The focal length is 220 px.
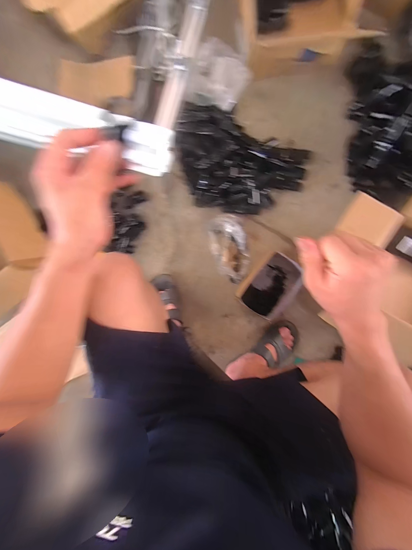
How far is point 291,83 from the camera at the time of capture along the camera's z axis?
77.0 centimetres

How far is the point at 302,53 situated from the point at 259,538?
1.132 meters

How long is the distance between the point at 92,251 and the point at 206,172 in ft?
1.780

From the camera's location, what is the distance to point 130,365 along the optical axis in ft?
1.299

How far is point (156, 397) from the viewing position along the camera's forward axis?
42.3cm

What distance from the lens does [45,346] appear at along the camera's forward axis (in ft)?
0.963

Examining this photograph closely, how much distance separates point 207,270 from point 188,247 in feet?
0.353

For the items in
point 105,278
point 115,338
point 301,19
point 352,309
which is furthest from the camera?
point 301,19

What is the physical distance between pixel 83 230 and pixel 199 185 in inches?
20.86

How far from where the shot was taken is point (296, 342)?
2.435 feet

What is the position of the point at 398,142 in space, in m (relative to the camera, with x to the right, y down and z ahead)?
(0.600, -0.414, 0.671)

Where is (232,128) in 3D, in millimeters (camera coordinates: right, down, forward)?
(89, -497, 732)

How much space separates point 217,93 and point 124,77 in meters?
0.311

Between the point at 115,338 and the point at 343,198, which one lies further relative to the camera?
the point at 343,198

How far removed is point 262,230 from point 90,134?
615 mm

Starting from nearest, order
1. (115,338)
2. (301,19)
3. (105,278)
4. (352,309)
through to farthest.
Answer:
(352,309) < (105,278) < (115,338) < (301,19)

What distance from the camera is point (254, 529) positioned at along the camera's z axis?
221 mm

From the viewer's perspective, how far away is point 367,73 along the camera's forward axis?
0.731 metres

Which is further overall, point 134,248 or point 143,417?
point 134,248

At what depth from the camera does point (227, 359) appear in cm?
76.1

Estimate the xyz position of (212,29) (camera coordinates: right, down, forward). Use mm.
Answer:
(22, -881, 773)

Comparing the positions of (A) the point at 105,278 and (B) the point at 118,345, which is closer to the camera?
(A) the point at 105,278

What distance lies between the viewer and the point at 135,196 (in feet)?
2.441
